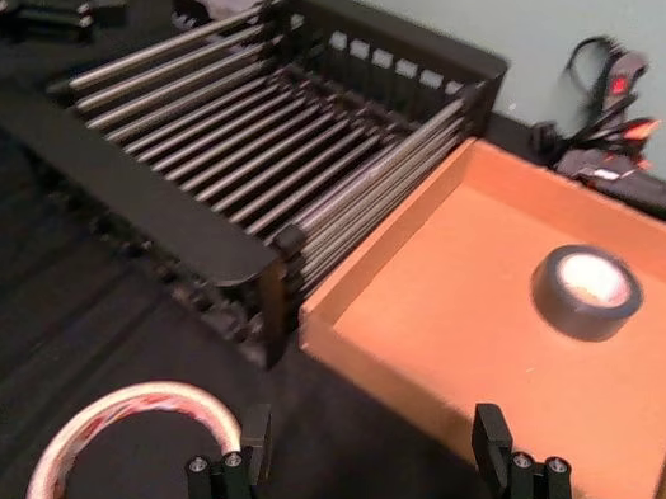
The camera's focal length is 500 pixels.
The white tape seen at 139,396 sits twenty-five centimetres from the camera.
The range offset of the surface at 259,221 beyond the surface at 341,420 is eight centimetres.
Of the two, the surface at 28,48 and the surface at 451,351, the farther is the surface at 28,48.
Straight-line distance, the white tape seen at 139,396 to the surface at 451,351: seventeen centimetres.
